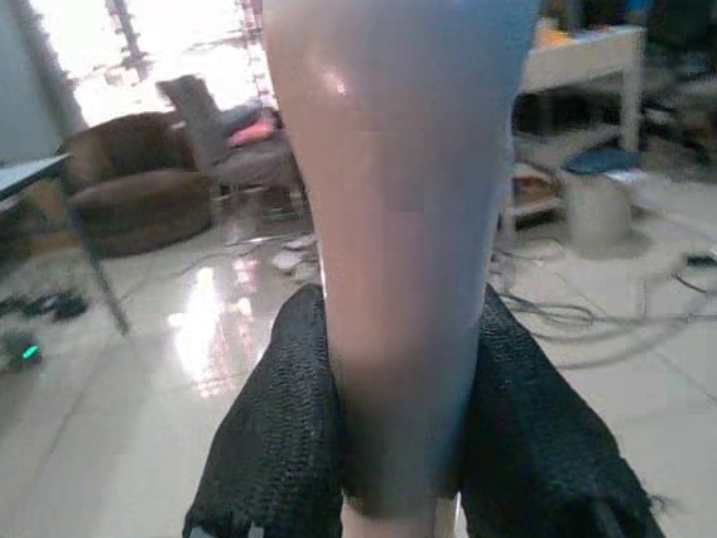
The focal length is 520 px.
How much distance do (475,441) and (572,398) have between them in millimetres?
14

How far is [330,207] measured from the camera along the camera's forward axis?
5.8 cm

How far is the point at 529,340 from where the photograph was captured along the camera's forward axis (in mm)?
74

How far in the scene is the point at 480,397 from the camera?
0.229ft

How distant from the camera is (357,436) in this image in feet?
0.230

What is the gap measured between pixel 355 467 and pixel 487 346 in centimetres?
2.6

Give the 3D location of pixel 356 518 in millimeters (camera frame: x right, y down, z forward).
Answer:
(0, 39, 81)

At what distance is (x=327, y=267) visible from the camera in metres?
0.061

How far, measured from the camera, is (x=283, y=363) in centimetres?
6.7

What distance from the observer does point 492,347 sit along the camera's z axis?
7.2cm

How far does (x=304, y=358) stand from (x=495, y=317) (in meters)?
0.029

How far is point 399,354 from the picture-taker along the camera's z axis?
0.199 ft

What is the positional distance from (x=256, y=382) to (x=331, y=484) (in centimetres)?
1.7

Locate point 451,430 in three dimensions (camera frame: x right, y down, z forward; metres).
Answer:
(0.012, 0.022, 0.069)

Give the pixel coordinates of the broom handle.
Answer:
(400, 224)
